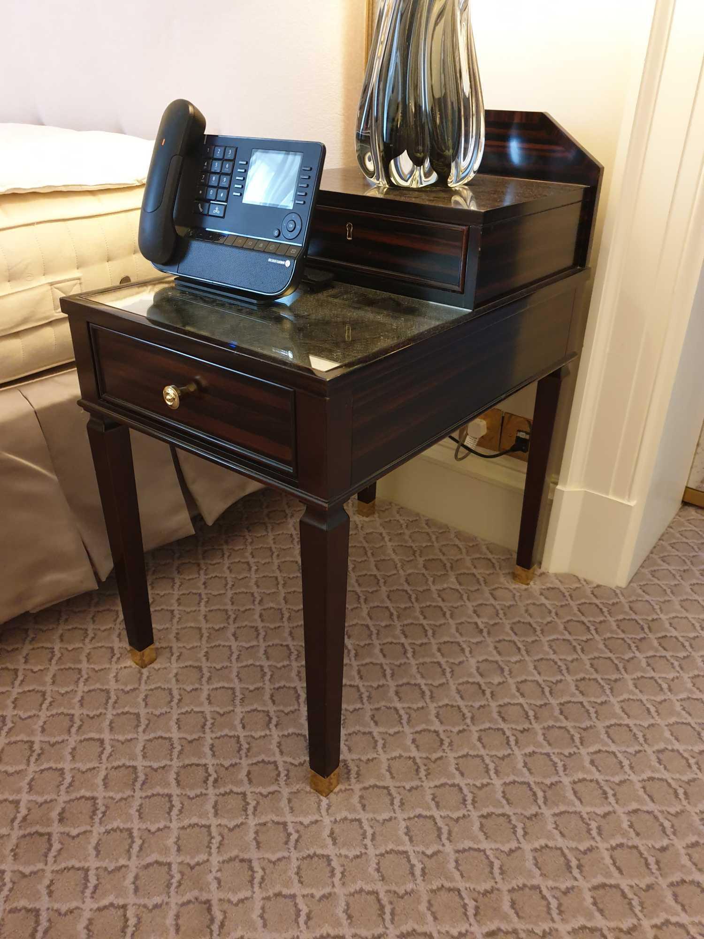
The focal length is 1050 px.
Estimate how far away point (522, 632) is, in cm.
172.7
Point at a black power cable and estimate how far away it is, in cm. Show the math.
Position in the image: (490, 456)
Edges: (454, 451), (527, 448)
Size in the image = sqrt((527 - 454)^2 + (451 - 448)^2) = 73 px
Real size: about 13.2 cm
Distance = focal length * real size / size in the image = 1050 * 13.2 / 73 = 189.9 cm
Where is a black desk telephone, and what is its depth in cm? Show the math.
Position in the image: (229, 207)
Edges: (154, 147), (302, 265)
Size in the image = sqrt((302 - 154)^2 + (265 - 147)^2) = 189 px
Real size: about 23.7 cm
Distance = focal length * real size / size in the image = 1050 * 23.7 / 189 = 131.7 cm
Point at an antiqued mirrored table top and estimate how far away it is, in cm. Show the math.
Position in the image: (293, 322)
Edges: (90, 296), (467, 316)
Size in the image = sqrt((467 - 90)^2 + (316 - 296)^2) = 378 px
Real size: about 45.7 cm
Distance = focal length * real size / size in the image = 1050 * 45.7 / 378 = 126.9 cm
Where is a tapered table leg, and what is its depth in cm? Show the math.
Position in the image: (323, 634)
Edges: (323, 792), (325, 511)
Size in the image = sqrt((325 - 323)^2 + (792 - 511)^2) = 281 px
Real size: about 34.4 cm
Distance = focal length * real size / size in the image = 1050 * 34.4 / 281 = 128.5 cm
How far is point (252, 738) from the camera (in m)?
1.490
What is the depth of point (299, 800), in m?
1.397
